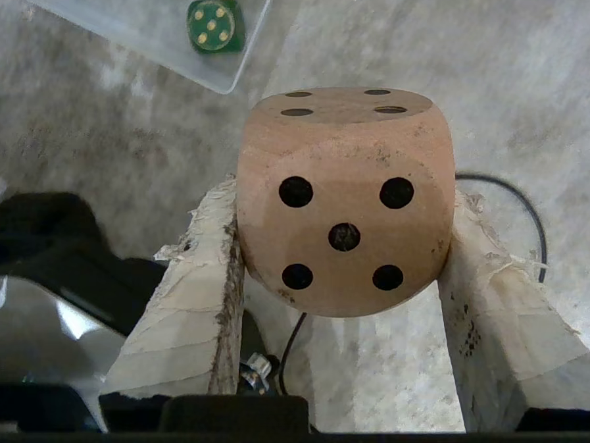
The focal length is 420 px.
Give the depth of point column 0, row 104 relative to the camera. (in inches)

The distance between the lens and point column 0, row 104 is 20.2 in.

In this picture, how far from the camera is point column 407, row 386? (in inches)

In camera coordinates, point column 407, row 386 has a depth of 24.3 in.

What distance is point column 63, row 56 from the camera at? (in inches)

From the lens, point column 63, row 56 is about 19.3 in away.

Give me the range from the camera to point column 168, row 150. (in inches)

The range from the camera to point column 168, row 150 is 20.4 in.

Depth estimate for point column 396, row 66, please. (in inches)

The depth of point column 396, row 66 is 18.4 in.

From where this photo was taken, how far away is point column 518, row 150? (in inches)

Seen from the camera, point column 518, row 150 lies at a depth of 19.2 in.

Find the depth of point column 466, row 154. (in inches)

Seen from the camera, point column 466, row 154 lies at a depth of 19.5 in.

